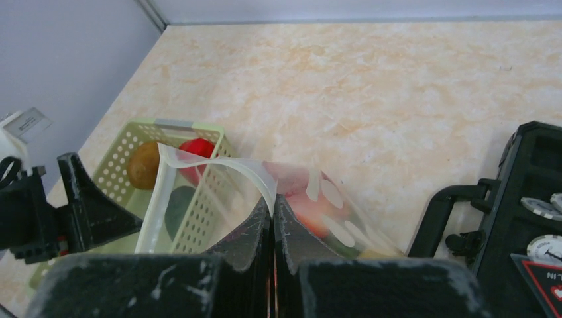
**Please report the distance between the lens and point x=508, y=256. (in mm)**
281

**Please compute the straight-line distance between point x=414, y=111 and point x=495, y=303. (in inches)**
10.6

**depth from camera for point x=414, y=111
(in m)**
0.435

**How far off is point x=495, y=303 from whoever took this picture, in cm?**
26.1

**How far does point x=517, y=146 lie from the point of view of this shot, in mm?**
318

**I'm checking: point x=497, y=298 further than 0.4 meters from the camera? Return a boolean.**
False

